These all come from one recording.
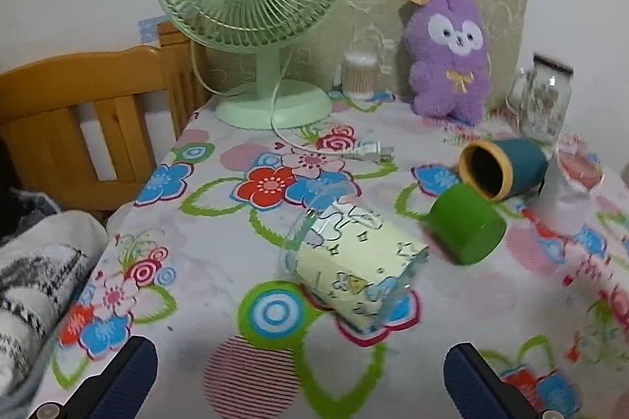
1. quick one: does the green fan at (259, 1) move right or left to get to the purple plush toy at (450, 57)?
Right.
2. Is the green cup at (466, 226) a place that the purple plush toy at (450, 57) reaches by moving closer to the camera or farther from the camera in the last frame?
Closer.
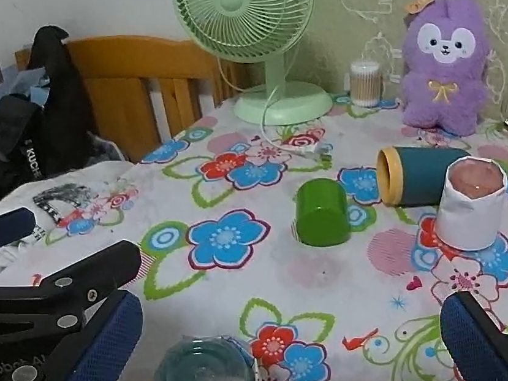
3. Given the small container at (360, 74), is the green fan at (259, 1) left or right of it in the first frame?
Left.
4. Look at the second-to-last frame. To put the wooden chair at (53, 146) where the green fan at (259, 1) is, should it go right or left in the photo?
Right.
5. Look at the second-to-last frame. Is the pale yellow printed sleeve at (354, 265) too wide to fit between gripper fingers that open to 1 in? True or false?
True.
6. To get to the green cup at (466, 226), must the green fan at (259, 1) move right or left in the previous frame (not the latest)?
Right.
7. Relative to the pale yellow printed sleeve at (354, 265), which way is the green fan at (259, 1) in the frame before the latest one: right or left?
Left.
